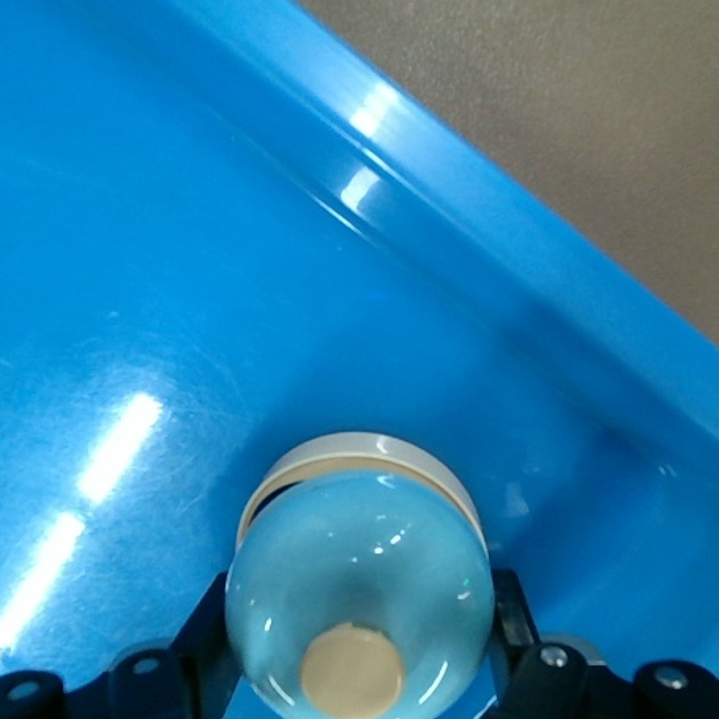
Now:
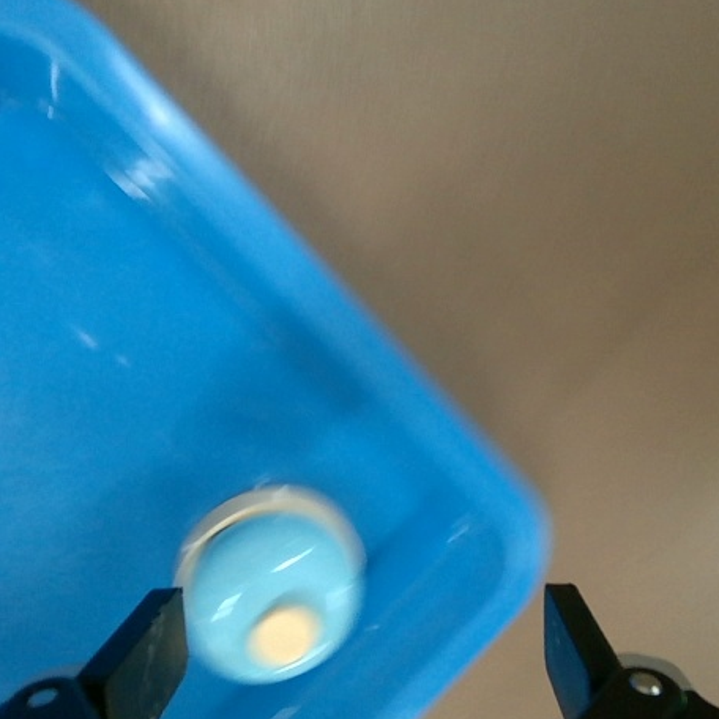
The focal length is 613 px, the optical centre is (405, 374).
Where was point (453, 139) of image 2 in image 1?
out of view
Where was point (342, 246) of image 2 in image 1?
[397, 52]
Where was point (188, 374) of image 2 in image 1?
[201, 277]
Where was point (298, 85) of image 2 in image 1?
out of view
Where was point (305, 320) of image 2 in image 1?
[318, 136]
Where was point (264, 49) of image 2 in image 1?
out of view
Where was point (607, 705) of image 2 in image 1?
on the gripper
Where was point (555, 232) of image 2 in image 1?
out of view
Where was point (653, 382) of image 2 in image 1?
out of view
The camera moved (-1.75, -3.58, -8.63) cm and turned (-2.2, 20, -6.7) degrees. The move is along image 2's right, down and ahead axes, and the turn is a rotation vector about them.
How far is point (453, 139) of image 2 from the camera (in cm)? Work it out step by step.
In image 1: out of view, so can't triangulate
Depth ≈ 21.8 cm
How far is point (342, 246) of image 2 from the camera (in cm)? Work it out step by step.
In image 1: (397, 52)
Lens distortion: small
Without the rotation = (397, 52) rotated by (2.2, -20, 6.7) degrees = (215, -10)
Parallax in y = -10 − 246 = -256 px
Pixels from centre = -10 − 374 = -384 px
Depth = (focal length × move down − pixels from centre × move ahead) / parallax = (613 × (-3.58) − (-384) × (-8.63)) / (-256) = (-2194.54 − 3313.92) / (-256) = -5508.46 / (-256) = 21.5 cm
